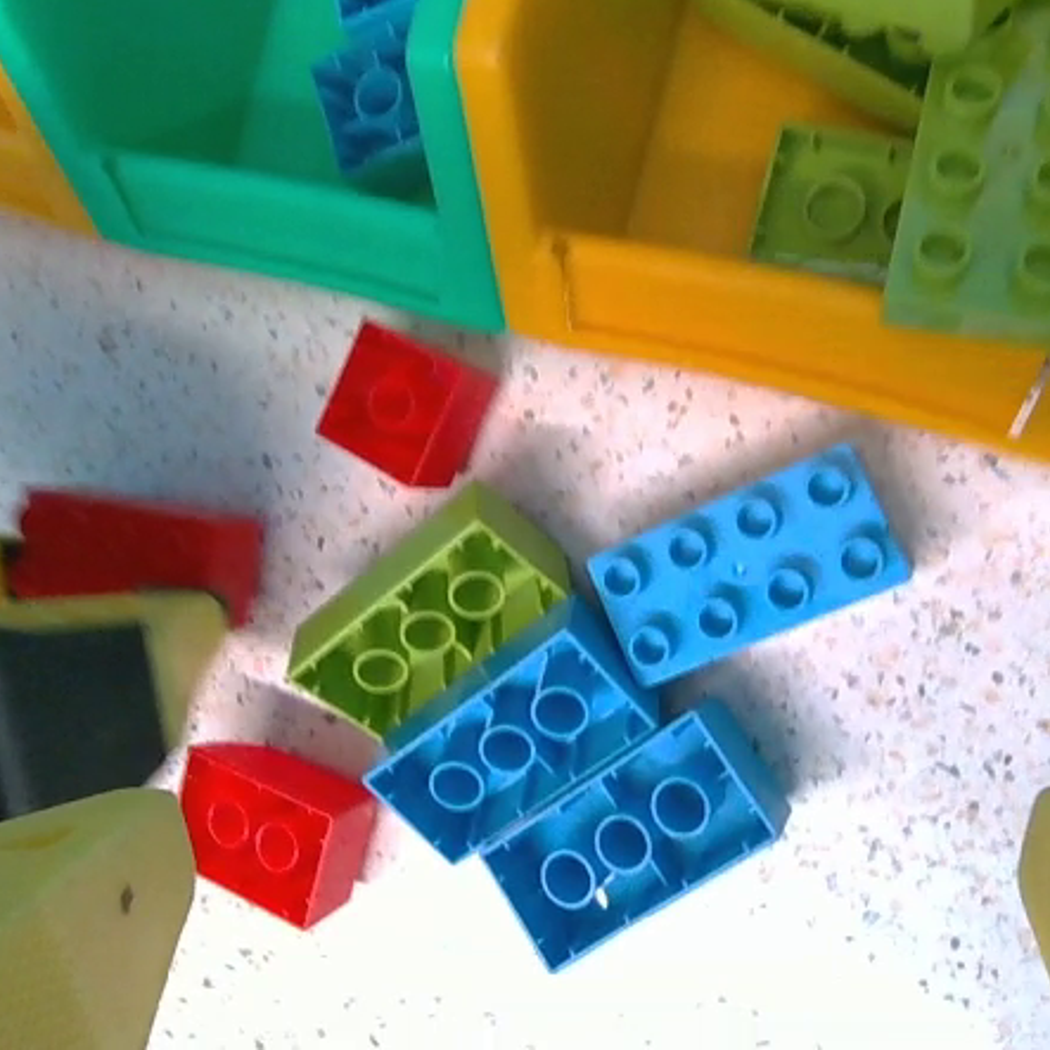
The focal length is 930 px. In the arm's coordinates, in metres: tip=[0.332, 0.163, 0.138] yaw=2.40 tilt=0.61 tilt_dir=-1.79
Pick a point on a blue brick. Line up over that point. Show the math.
Blue brick: pixel (551, 707)
Going straight down, the gripper lands at: (782, 670)
Error right in the picture ≈ -0.049 m
Error up in the picture ≈ -0.008 m
Picture right, in the arm's axes = (cos(yaw), sin(yaw)) = (cos(2.40), sin(2.40)) = (-0.737, 0.675)
Picture up, in the arm's axes = (-sin(yaw), cos(yaw)) = (-0.675, -0.737)
Move = error right × picture right + error up × picture up = -0.049 × (-0.737, 0.675) + (-0.008) × (-0.675, -0.737) = (0.042, -0.027) m
Target = tip + move = (0.332, 0.163) + (0.042, -0.027) = (0.374, 0.136) m
Distance to move = √(0.042² + (-0.027)²) = 0.050 m
Already lined up (within 0.02 m)? 0.050 ≥ 0.02, so no
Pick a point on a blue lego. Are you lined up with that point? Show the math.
Blue lego: pixel (778, 553)
Going straight down, the gripper lands at: (782, 670)
Error right in the picture ≈ 0.003 m
Error up in the picture ≈ 0.027 m
Picture right, in the arm's axes = (cos(yaw), sin(yaw)) = (cos(2.40), sin(2.40)) = (-0.737, 0.675)
Picture up, in the arm's axes = (-sin(yaw), cos(yaw)) = (-0.675, -0.737)
Move = error right × picture right + error up × picture up = 0.003 × (-0.737, 0.675) + 0.027 × (-0.675, -0.737) = (-0.020, -0.018) m
Target = tip + move = (0.332, 0.163) + (-0.020, -0.018) = (0.312, 0.145) m
Distance to move = √((-0.020)² + (-0.018)²) = 0.027 m
Lined up (within 0.02 m)? 0.027 ≥ 0.02, so no
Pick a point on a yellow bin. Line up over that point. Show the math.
Yellow bin: pixel (624, 124)
Going straight down, the gripper lands at: (782, 670)
Error right in the picture ≈ -0.027 m
Error up in the picture ≈ 0.120 m
Picture right, in the arm's axes = (cos(yaw), sin(yaw)) = (cos(2.40), sin(2.40)) = (-0.737, 0.675)
Picture up, in the arm's axes = (-sin(yaw), cos(yaw)) = (-0.675, -0.737)
Move = error right × picture right + error up × picture up = -0.027 × (-0.737, 0.675) + 0.120 × (-0.675, -0.737) = (-0.061, -0.107) m
Target = tip + move = (0.332, 0.163) + (-0.061, -0.107) = (0.271, 0.056) m
Distance to move = √((-0.061)² + (-0.107)²) = 0.123 m
Already lined up (within 0.02 m)? 0.123 ≥ 0.02, so no
